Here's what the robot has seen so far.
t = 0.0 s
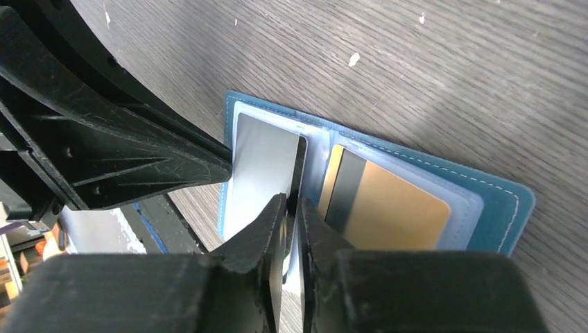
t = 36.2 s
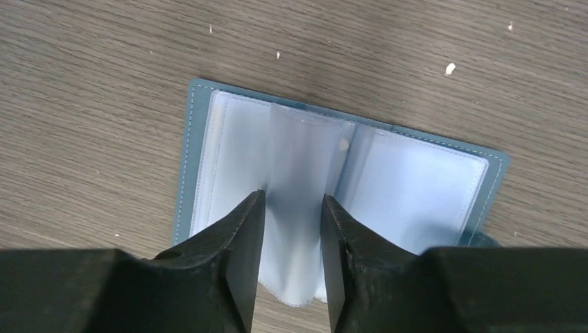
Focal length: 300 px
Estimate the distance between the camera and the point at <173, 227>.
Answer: 17.3 centimetres
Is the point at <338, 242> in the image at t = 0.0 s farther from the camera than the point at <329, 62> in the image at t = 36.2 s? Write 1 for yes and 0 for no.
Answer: 0
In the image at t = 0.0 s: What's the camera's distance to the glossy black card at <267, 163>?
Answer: 16.3 centimetres
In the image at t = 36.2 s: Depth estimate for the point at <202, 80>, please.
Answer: 15.0 centimetres
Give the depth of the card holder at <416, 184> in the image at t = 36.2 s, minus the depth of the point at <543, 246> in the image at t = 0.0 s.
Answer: 5.0 centimetres
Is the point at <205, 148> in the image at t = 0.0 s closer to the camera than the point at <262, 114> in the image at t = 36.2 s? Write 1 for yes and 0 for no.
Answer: 0
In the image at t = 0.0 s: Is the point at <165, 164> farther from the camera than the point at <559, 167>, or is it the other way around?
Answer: the point at <165, 164>
